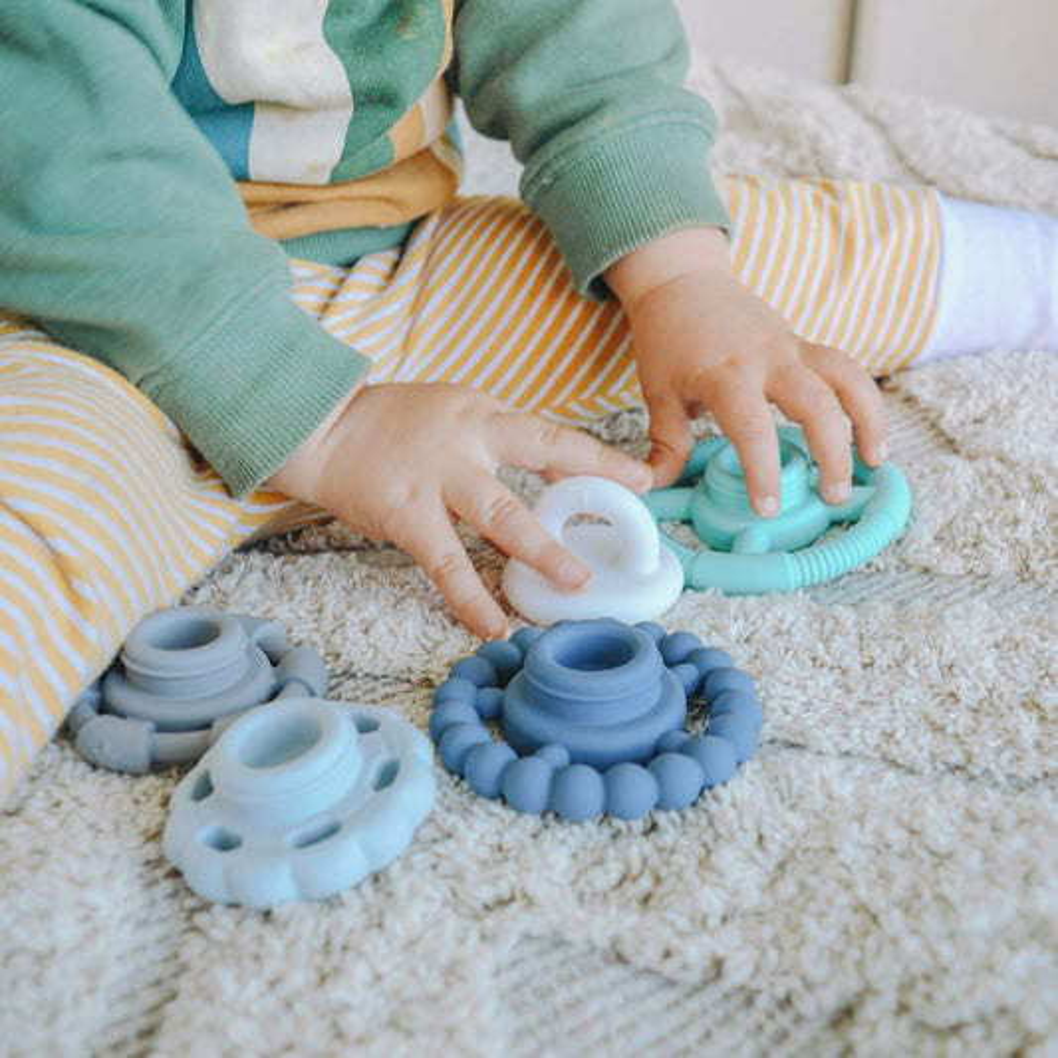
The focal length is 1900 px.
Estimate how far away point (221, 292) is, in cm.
64.4
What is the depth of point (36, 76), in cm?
65.8
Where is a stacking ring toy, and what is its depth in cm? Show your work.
Position in the image: (596, 717)
Opposite edges: (429, 725), (763, 717)
Apparent size = sqrt((763 - 429)**2 + (725 - 717)**2) = 334 px
Physical size ~ 9.5 cm
Distance from the camera = focal length * physical size / apparent size = 1900 * 9.5 / 334 = 54.0 cm
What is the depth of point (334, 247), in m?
0.76
